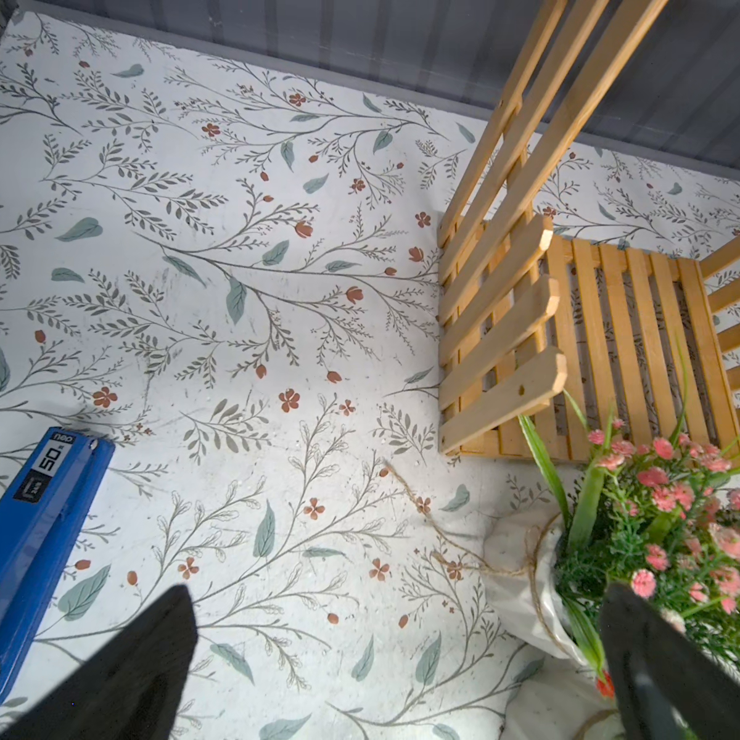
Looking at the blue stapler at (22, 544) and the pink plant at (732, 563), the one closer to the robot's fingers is the pink plant.
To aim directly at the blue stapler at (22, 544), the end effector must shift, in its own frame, down.
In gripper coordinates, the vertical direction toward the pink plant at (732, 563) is down.
